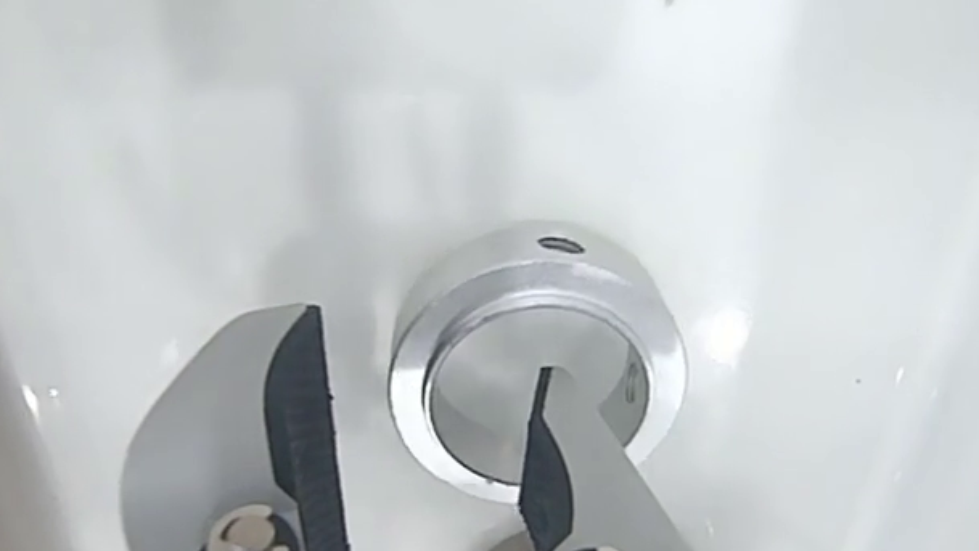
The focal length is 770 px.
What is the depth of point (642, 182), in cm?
12.4
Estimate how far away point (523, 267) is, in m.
0.122
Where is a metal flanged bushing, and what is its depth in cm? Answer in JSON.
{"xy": [524, 301], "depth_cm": 12.2}
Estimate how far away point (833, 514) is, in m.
0.159
